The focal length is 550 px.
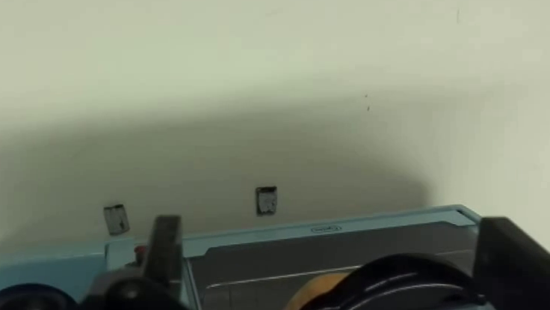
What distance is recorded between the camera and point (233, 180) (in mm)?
485

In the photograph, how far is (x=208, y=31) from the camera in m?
0.443

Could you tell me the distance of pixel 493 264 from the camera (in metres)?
0.154

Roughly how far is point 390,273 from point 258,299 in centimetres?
9.3

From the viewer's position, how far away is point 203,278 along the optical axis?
1.293ft

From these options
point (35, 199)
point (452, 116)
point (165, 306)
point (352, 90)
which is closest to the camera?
point (165, 306)

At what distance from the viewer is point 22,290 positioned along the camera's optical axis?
0.442 m

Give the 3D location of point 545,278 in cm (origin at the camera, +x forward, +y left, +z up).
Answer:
(13.2, -6.2, -2.8)

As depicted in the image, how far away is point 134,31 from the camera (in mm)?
427

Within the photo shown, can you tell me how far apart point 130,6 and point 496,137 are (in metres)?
0.358

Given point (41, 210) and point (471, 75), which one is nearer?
point (41, 210)

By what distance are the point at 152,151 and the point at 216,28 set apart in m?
0.116

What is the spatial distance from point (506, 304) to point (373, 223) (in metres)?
0.308

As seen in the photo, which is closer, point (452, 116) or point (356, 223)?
point (356, 223)

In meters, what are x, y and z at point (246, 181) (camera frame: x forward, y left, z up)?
(0.488, 0.026, -0.024)

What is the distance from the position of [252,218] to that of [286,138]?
0.262 ft

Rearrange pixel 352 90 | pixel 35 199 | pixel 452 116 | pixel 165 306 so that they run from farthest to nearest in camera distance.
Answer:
pixel 452 116
pixel 352 90
pixel 35 199
pixel 165 306

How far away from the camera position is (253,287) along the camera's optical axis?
38.3 cm

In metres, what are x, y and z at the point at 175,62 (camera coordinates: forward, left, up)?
(0.443, 0.081, 0.075)

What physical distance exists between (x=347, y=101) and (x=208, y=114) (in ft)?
0.409

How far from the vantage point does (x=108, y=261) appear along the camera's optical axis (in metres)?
0.419

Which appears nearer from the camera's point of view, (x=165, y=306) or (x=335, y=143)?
(x=165, y=306)

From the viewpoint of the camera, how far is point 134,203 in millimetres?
468
